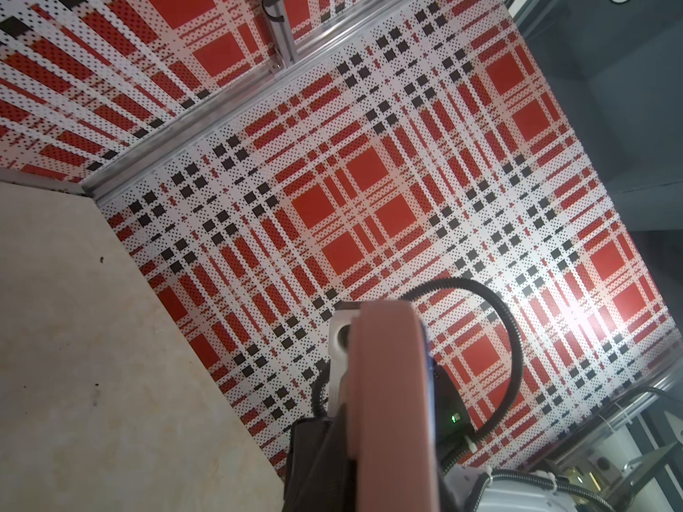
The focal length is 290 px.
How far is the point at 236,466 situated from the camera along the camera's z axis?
0.51 meters

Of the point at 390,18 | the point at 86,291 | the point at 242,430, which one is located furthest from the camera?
the point at 390,18

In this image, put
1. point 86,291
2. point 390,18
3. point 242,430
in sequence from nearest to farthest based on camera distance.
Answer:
point 86,291 < point 242,430 < point 390,18

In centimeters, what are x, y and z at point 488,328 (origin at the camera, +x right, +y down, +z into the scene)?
(34.1, 15.7, 63.2)

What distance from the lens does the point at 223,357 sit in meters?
0.65

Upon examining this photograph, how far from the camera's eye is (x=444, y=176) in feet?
2.03

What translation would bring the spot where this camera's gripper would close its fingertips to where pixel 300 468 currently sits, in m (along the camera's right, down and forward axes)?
(-0.033, 0.063, 0.075)

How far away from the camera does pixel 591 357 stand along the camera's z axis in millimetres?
629

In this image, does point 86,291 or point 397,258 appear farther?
point 397,258

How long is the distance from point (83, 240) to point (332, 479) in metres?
0.60

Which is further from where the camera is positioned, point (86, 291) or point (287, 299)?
point (287, 299)

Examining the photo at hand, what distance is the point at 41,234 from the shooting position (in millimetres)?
452

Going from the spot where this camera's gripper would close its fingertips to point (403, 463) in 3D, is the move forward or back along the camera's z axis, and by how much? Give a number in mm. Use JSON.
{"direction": "back", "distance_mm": 39}

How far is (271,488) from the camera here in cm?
55.1

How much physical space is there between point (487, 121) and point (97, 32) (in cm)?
66.7

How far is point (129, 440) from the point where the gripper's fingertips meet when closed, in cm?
43.2

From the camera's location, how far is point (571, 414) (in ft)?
2.09

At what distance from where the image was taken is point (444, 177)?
619mm

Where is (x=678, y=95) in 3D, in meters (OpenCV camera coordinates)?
(2.353, -1.051, 1.743)

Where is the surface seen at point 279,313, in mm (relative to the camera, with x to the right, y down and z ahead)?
(-130, 116, 646)

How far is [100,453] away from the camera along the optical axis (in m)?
0.36

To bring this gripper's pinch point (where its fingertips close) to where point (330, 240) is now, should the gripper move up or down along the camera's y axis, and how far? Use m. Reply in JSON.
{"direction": "up", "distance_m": 0.083}

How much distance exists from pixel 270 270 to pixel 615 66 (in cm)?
309.8

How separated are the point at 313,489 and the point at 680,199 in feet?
9.41

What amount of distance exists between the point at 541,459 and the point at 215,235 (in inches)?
35.04

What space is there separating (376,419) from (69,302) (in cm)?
52.0

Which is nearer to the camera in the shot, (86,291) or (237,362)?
(86,291)
